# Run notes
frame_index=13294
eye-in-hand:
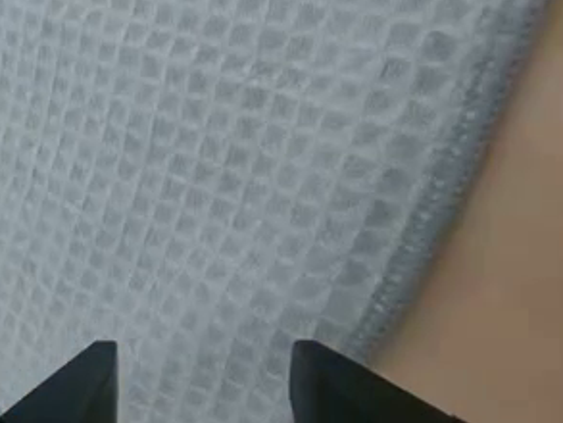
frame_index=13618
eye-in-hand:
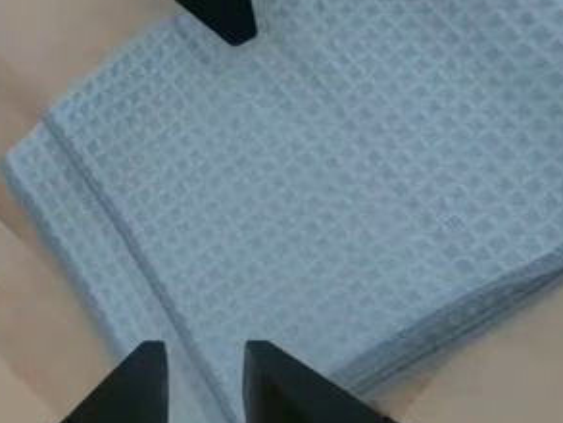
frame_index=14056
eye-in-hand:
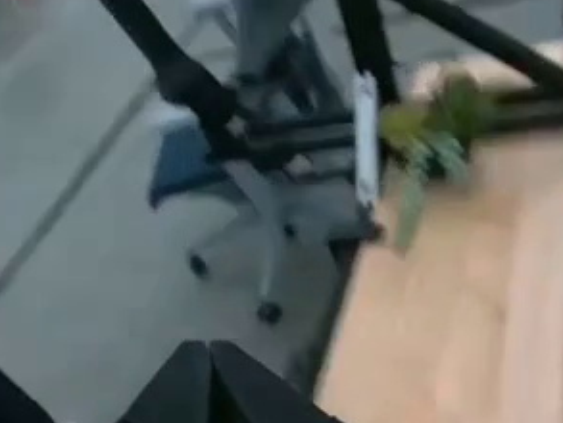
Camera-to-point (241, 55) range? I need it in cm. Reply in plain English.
I'd say 131.3 cm.

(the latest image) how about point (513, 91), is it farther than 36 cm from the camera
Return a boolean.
true

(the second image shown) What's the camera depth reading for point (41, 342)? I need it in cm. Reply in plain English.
The camera is 25.9 cm from point (41, 342).

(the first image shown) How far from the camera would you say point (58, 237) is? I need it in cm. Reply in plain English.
Roughly 17.7 cm.

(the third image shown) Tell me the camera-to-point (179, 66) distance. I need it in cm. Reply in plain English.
Looks like 87.2 cm.

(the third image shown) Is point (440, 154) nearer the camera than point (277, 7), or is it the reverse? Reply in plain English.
Point (440, 154) is the nearer one.

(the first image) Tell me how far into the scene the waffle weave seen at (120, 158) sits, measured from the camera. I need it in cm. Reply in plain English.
Its depth is about 16.8 cm.

